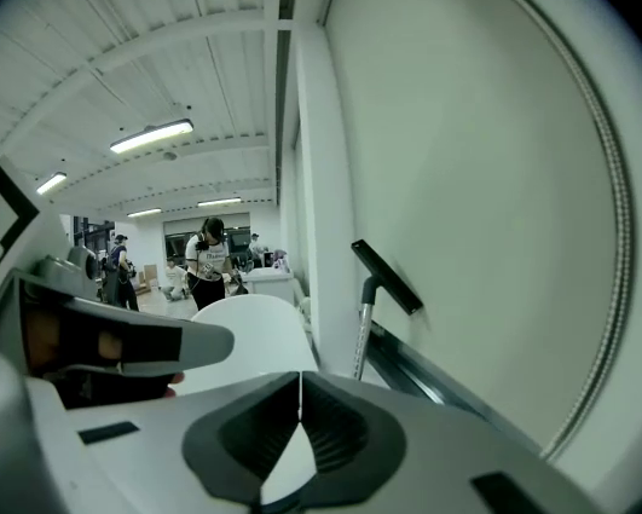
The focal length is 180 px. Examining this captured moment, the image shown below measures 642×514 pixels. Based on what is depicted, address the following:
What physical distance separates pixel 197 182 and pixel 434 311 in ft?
16.724

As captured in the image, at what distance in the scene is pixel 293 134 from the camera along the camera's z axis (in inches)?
90.46

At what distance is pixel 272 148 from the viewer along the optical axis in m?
2.717

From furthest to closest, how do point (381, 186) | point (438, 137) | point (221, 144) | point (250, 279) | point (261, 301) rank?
point (221, 144)
point (250, 279)
point (261, 301)
point (381, 186)
point (438, 137)

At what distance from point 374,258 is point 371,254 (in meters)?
0.014

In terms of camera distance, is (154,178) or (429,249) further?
(154,178)

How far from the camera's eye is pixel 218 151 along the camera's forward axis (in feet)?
8.182

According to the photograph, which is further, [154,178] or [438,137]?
[154,178]

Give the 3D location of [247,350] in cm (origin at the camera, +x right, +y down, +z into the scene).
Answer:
(-48.5, 61.5, 104.8)

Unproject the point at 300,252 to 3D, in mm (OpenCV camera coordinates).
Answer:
(-274, -67, 2434)

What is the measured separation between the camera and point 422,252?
1.406 feet

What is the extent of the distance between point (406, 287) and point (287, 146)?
289.2 cm

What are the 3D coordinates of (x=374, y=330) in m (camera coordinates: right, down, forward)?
(0.356, 0.476, 1.119)

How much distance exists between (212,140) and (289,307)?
2.973 metres

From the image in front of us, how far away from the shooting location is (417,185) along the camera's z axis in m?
0.427

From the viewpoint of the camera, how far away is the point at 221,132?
229.8 centimetres

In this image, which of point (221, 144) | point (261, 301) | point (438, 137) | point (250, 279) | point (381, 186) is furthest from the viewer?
point (221, 144)

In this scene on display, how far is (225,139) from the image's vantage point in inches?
97.33

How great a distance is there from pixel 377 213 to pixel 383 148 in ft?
0.712

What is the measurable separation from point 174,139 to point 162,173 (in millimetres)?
1330

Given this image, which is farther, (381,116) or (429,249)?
(381,116)

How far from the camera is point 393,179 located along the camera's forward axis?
0.521m

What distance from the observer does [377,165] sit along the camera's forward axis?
594mm
